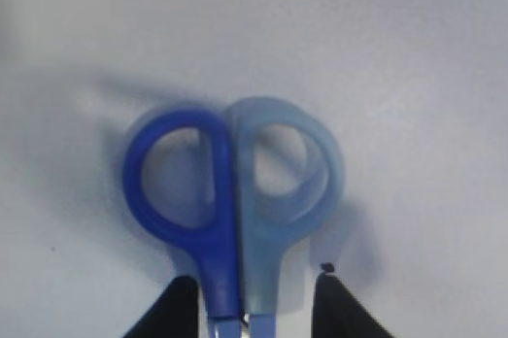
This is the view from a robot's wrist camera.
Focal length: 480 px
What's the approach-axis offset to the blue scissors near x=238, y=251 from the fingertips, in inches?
0.2 in
